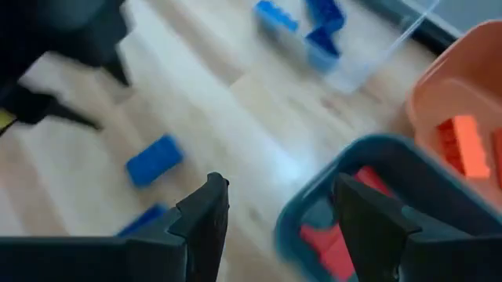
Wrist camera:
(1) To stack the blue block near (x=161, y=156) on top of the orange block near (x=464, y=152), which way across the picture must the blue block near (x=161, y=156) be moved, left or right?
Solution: right
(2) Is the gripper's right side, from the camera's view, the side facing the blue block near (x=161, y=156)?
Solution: no
